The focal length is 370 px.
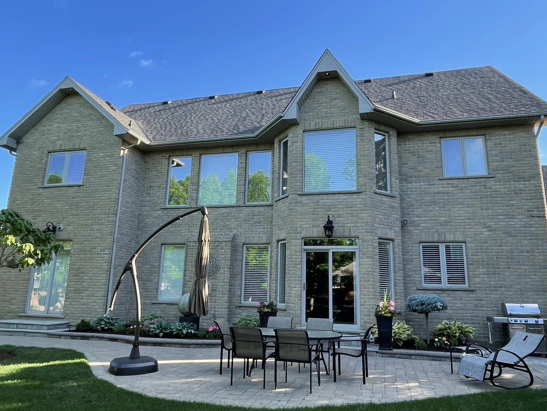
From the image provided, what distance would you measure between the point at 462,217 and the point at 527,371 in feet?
18.3

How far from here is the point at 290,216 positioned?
11533 millimetres

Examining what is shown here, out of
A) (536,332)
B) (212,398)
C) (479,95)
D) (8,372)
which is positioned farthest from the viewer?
(479,95)

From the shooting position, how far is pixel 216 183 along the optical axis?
13888 mm

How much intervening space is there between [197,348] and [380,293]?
5.31m

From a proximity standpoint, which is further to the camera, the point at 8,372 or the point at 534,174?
the point at 534,174

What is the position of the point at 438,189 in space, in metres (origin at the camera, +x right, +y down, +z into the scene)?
(5.14, -0.50, 11.52)

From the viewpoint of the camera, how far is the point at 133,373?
7133 mm

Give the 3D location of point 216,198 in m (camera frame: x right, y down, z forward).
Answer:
(-2.09, -0.27, 13.73)

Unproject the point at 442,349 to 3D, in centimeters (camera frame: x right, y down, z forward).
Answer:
(422, 359, 934)

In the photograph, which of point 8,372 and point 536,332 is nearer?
point 8,372

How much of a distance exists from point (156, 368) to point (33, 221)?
369 inches

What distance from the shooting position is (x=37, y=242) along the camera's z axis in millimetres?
8911

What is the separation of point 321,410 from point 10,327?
1175 cm

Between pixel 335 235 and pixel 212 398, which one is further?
pixel 335 235

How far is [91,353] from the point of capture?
363 inches

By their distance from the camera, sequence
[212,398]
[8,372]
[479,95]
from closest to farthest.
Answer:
[212,398], [8,372], [479,95]

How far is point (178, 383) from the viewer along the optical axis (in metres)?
6.56

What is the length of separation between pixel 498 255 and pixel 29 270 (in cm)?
1538

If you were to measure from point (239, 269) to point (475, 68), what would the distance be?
1251cm

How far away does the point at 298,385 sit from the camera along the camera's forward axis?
21.4ft

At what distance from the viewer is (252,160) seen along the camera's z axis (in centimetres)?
1378

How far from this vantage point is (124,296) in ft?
43.4
